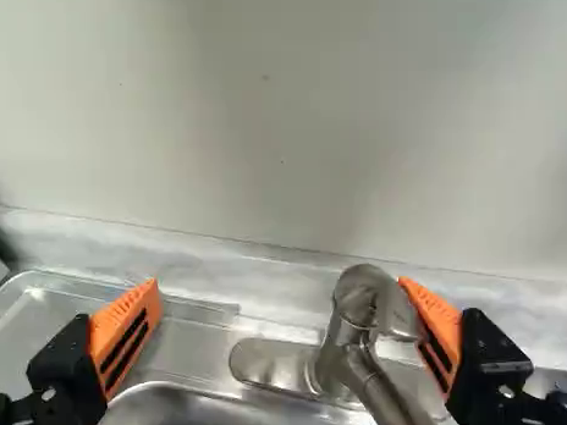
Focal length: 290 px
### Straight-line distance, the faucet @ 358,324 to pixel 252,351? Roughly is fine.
Approximately 19 centimetres.

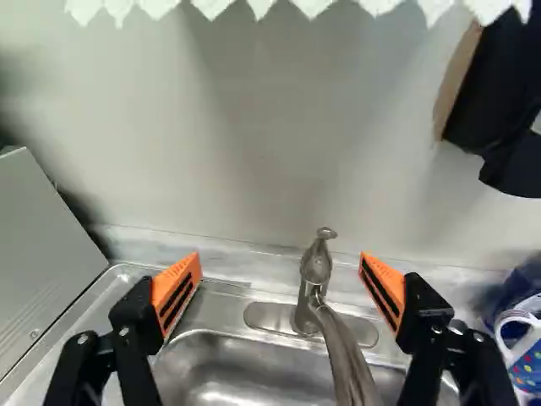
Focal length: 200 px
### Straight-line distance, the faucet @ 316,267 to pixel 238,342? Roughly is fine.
Approximately 24 centimetres.

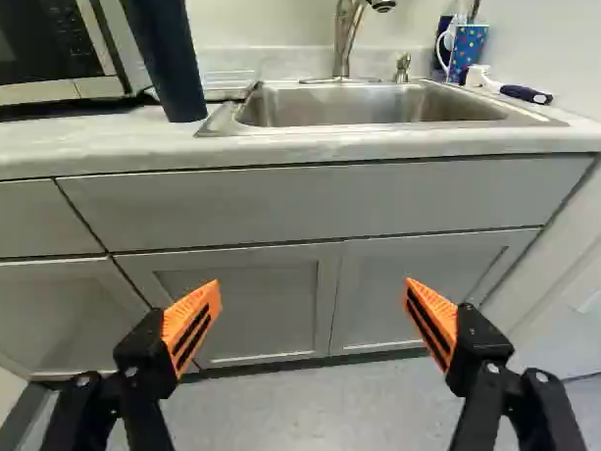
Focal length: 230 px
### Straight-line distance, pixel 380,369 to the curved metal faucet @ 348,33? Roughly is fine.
Approximately 107 centimetres.

